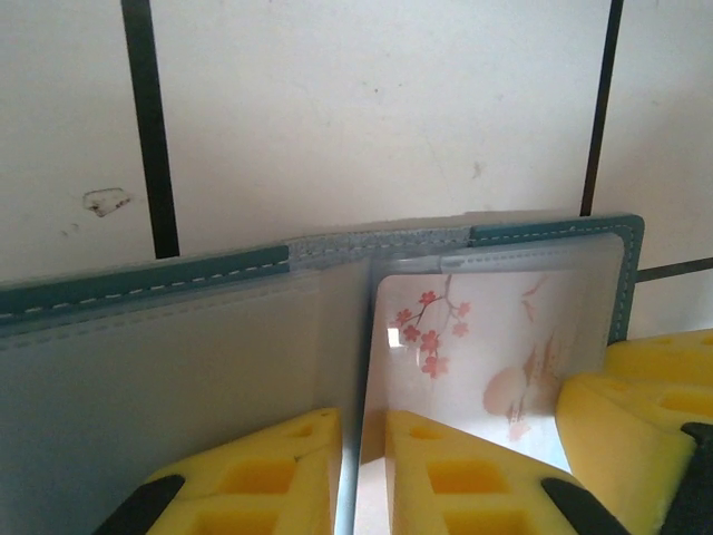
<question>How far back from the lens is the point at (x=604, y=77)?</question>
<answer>That's 10.3 cm.</answer>
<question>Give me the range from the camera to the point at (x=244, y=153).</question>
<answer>Close to 7.6 cm.</answer>
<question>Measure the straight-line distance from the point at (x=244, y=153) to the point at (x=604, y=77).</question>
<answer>The distance is about 8.7 cm.</answer>
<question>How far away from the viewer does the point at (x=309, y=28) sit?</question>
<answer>7.5 cm.</answer>
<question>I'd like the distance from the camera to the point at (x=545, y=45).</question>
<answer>9.4 cm.</answer>
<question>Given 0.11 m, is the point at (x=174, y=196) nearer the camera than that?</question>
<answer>yes</answer>
